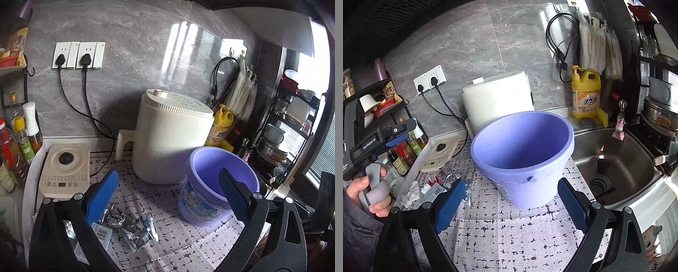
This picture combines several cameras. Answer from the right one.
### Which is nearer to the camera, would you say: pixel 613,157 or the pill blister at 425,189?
The closer one is the pill blister at 425,189.

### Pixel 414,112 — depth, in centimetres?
The depth is 54.7 cm.

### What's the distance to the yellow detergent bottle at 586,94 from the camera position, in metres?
Roughly 0.443 m from the viewpoint.

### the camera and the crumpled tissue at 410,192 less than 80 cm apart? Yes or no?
Yes

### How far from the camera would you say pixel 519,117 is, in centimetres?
I'd say 31.4 cm.

